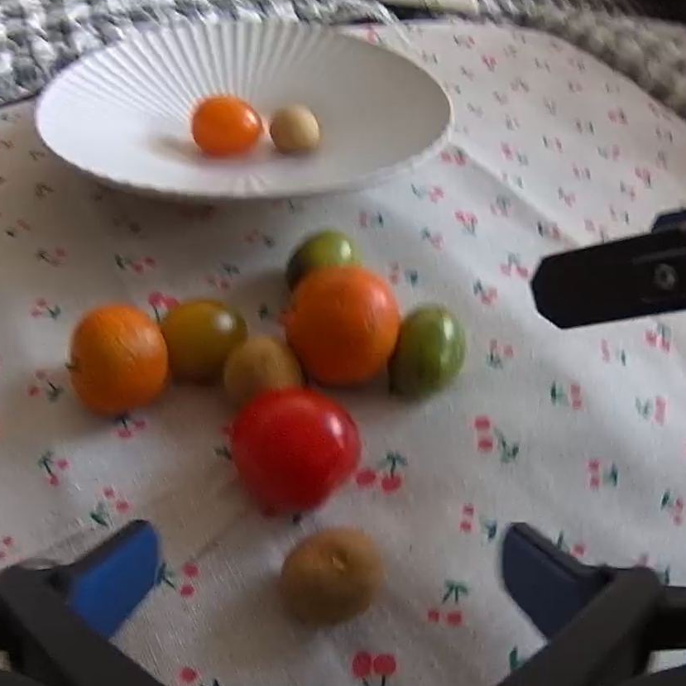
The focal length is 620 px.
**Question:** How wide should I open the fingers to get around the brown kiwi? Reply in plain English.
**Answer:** I'd say 2.9 centimeters.

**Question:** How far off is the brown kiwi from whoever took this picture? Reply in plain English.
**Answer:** 15.5 centimeters or so.

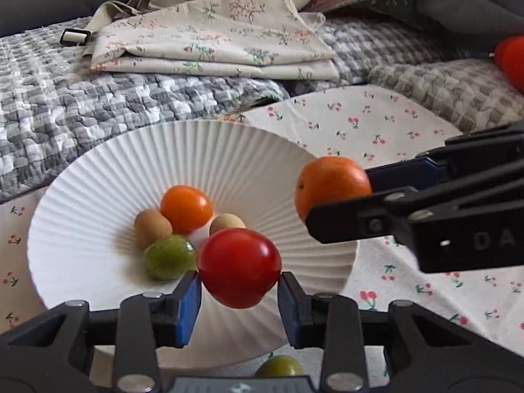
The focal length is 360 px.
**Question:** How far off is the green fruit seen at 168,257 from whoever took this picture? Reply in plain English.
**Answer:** 21.2 centimeters or so.

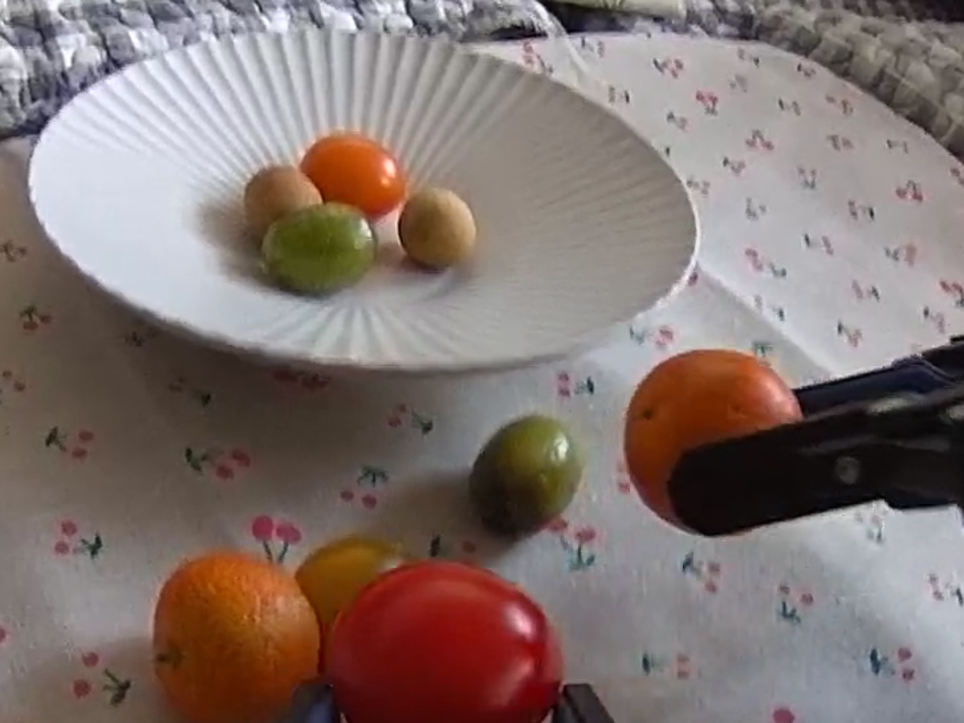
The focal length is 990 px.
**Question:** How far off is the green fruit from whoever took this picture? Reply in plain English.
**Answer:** 24.3 centimeters or so.

